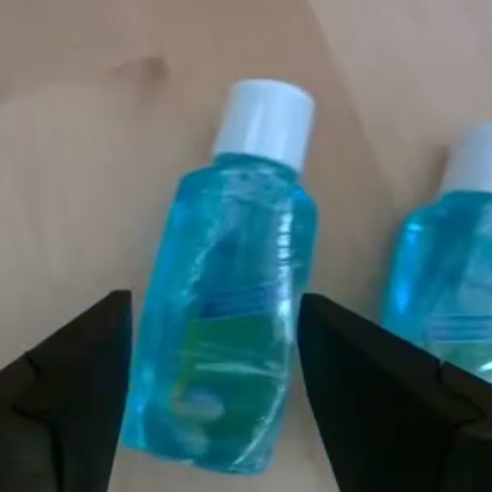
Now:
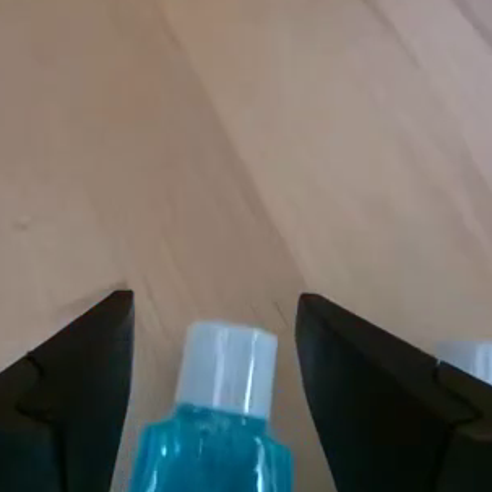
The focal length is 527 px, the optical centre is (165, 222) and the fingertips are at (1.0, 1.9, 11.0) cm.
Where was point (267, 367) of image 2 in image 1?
[302, 122]
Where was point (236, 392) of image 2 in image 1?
[271, 141]
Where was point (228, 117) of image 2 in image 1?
out of view
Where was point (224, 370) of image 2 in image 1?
[268, 121]
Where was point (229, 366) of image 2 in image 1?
[273, 117]
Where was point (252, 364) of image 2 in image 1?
[288, 119]
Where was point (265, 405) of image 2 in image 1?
[298, 156]
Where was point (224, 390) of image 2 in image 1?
[261, 140]
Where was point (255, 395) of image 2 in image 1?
[289, 145]
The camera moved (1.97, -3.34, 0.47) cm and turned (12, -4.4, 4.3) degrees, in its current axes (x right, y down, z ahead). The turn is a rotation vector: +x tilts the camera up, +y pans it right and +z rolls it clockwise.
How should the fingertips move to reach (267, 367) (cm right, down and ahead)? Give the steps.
In image 1: (302, 122)
Lens distortion: small
With the camera's turn undone = (302, 122) rotated by (-12, 4.4, -4.3) degrees = (339, 221)
Shift in y = 221 - 367 = -146 px
Pixels from centre = 221 - 222 = -1 px
Depth = (focal length * move down - pixels from centre * move ahead) / shift = (527 * (-3.34) - (-1) * 0.47) / (-146) = (-1760.18 - (-0.47)) / (-146) = -1759.71 / (-146) = 12.1 cm
Right of the camera = (x - centre x) * depth / focal length = (267 - 165) * 12.1 / 527 = 2.3 cm
Down from the camera = (y - centre y) * depth / focal length = (367 - 222) * 12.1 / 527 = 3.3 cm
From the fingertips = (right, down, depth) - fingertips = (2.3, 3.3, 12.1) - (1.0, 1.9, 11.0) = (1.3, 1.4, 1.1) cm
Between the fingers? maybe
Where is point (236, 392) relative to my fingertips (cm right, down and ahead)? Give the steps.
In image 1: (271, 141)
Lens distortion: small
With the camera's turn undone = (271, 141) rotated by (-12, 4.4, -4.3) degrees = (310, 242)
Shift in y = 242 - 392 = -150 px
Pixels from centre = 242 - 222 = 20 px
Depth = (focal length * move down - pixels from centre * move ahead) / shift = (527 * (-3.34) - 20 * 0.47) / (-150) = (-1760.18 - 9.4) / (-150) = -1769.58 / (-150) = 11.8 cm
Right of the camera = (x - centre x) * depth / focal length = (236 - 165) * 11.8 / 527 = 1.6 cm
Down from the camera = (y - centre y) * depth / focal length = (392 - 222) * 11.8 / 527 = 3.8 cm
From the fingertips = (right, down, depth) - fingertips = (1.6, 3.8, 11.8) - (1.0, 1.9, 11.0) = (0.6, 1.9, 0.8) cm
Between the fingers? no
